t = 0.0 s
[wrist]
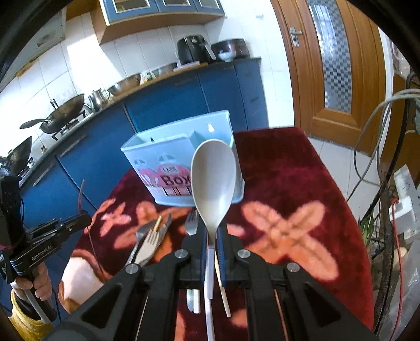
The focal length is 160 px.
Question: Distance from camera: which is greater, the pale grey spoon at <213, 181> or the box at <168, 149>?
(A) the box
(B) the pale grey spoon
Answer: A

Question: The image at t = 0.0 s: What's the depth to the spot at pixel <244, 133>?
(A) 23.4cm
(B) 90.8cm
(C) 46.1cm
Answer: C

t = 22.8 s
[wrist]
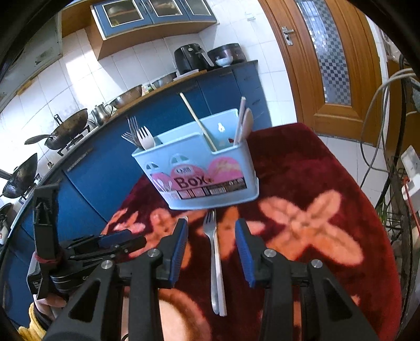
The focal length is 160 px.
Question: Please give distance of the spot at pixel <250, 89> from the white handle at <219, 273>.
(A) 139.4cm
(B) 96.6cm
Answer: A

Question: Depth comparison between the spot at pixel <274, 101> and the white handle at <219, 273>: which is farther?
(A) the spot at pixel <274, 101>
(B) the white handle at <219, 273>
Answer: A

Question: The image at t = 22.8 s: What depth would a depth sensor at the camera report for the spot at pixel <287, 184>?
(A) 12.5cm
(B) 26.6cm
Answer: B

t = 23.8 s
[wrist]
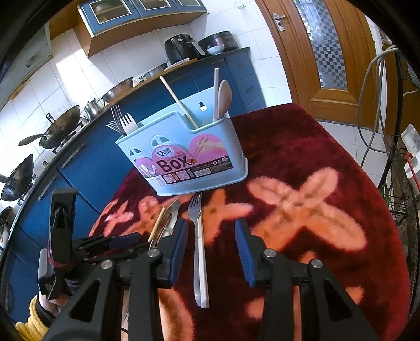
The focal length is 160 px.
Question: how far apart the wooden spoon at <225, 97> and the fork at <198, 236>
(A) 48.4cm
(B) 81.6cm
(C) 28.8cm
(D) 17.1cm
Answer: D

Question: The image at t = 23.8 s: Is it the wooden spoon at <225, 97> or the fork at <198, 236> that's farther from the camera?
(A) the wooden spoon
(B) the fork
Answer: B

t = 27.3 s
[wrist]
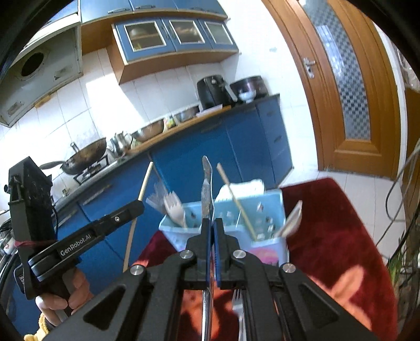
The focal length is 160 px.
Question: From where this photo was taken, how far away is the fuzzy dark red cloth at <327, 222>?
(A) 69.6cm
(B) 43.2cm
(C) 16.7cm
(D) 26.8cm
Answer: D

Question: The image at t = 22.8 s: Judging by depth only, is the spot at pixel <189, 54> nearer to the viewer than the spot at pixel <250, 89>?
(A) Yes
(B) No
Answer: A

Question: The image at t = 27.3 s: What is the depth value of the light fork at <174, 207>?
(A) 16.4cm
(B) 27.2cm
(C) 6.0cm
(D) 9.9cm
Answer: B

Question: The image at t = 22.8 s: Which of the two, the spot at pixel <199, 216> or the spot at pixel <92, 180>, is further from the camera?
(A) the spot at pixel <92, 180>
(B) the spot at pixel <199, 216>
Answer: A

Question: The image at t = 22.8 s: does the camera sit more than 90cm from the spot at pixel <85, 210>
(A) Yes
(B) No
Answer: B

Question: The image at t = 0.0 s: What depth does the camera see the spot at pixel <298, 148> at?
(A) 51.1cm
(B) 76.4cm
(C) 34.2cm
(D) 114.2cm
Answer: C

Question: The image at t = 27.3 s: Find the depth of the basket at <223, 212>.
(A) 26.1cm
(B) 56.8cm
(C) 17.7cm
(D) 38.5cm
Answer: A

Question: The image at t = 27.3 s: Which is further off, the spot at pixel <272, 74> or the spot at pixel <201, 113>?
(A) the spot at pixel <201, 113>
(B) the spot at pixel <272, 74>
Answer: B

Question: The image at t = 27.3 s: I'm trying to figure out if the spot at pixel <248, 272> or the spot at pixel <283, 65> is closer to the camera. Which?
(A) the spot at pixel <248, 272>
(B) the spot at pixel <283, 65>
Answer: A

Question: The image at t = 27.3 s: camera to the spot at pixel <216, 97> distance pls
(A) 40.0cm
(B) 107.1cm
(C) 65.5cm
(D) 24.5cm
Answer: B

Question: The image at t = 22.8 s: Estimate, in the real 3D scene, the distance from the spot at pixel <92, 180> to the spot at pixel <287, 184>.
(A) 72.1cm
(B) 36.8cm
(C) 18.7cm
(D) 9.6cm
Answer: A

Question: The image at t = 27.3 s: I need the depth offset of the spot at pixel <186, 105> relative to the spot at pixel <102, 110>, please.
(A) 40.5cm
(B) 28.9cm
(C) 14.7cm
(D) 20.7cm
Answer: A

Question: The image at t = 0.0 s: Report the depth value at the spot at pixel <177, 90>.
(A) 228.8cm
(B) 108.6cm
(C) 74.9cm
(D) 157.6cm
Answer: C

